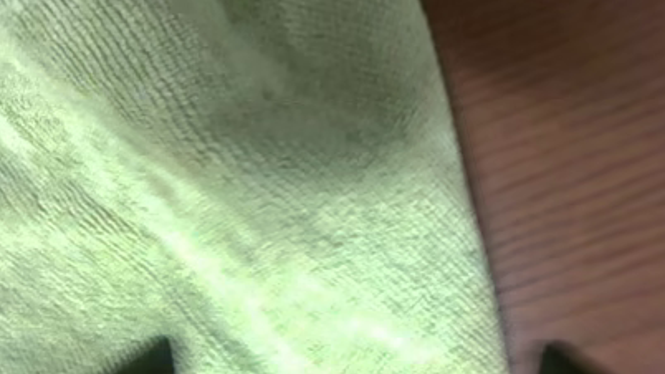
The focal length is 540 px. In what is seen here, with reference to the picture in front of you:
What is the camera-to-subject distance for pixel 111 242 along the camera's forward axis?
16.8cm

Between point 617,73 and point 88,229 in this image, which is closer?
point 617,73

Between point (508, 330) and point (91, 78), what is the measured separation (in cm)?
14.6

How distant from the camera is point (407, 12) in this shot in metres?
0.146

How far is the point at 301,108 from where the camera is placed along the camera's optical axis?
0.155m

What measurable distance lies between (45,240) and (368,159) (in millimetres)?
104

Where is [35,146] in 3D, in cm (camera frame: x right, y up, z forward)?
(-8.9, 1.2, 16.3)

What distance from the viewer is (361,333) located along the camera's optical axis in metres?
0.169

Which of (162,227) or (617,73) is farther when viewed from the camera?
(162,227)

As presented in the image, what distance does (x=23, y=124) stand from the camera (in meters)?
0.162

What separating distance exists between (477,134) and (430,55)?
26 mm

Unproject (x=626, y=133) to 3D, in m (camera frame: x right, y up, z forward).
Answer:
(0.084, 0.015, 0.149)

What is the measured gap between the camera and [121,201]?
0.541 ft

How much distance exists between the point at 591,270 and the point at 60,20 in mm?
172

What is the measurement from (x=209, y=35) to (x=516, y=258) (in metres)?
0.111

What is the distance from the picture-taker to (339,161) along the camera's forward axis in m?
0.157

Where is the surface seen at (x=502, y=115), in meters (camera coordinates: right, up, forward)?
(0.048, 0.020, 0.151)

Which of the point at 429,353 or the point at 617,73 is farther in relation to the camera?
the point at 429,353

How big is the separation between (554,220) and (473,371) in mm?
55

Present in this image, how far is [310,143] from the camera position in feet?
0.515

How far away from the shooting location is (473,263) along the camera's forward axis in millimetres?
161
